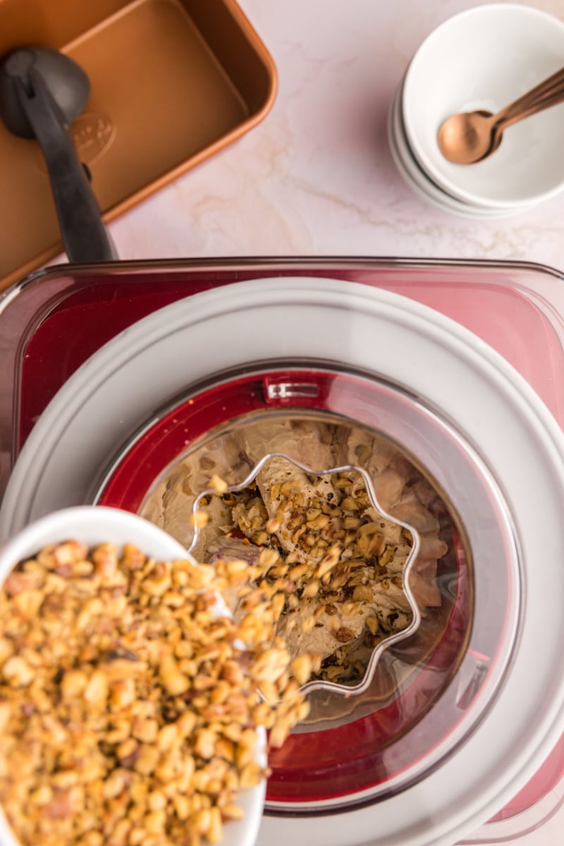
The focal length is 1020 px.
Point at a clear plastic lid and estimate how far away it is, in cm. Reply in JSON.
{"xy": [438, 574], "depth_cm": 39.6}
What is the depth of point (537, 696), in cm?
39.0
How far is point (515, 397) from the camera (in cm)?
38.5
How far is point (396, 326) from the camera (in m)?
0.388
